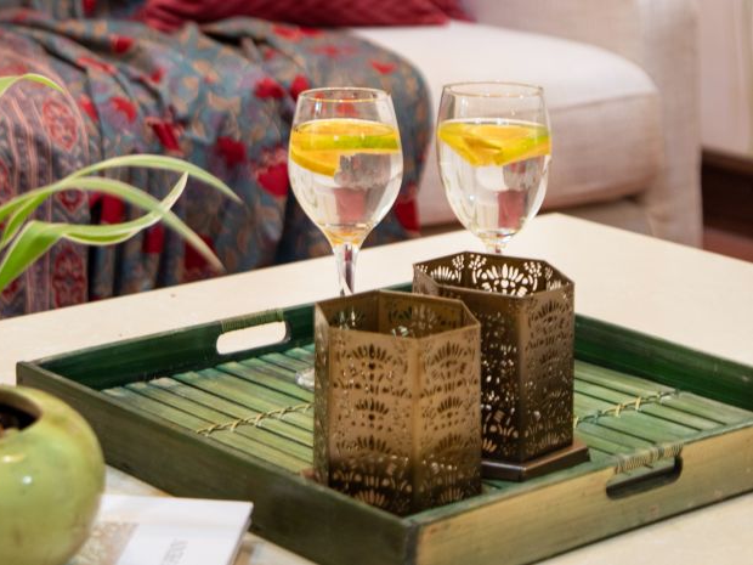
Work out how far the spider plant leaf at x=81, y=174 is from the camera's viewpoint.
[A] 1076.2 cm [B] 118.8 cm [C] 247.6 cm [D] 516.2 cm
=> [B] 118.8 cm
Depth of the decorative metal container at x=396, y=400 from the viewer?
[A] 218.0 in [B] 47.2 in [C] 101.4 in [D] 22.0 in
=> [B] 47.2 in
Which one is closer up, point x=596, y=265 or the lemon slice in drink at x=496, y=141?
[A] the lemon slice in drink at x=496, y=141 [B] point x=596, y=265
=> [A] the lemon slice in drink at x=496, y=141
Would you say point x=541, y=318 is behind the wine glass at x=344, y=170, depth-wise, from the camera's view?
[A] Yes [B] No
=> [B] No
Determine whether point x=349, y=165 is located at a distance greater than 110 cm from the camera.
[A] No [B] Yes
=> [B] Yes
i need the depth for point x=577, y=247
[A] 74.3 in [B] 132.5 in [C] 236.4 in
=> [A] 74.3 in
